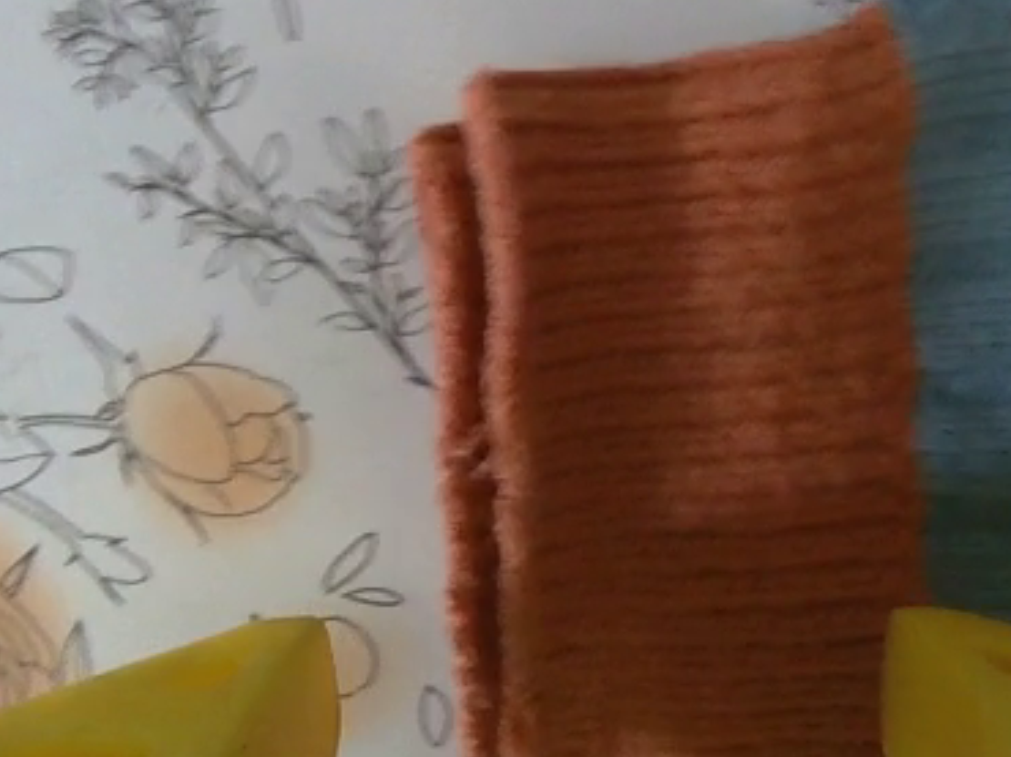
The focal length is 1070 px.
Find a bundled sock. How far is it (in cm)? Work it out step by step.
Pixel: (670, 244)
Endpoints: (444, 465), (907, 426)
Size in pixels = √((907 − 444)² + (465 − 426)²) = 465 px
Physical size ≈ 4.3 cm
Depth = focal length × physical size / size in pixels = 1070 × 4.3 / 465 = 9.9 cm
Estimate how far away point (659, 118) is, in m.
0.10
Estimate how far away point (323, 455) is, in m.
0.11
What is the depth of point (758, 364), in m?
0.10
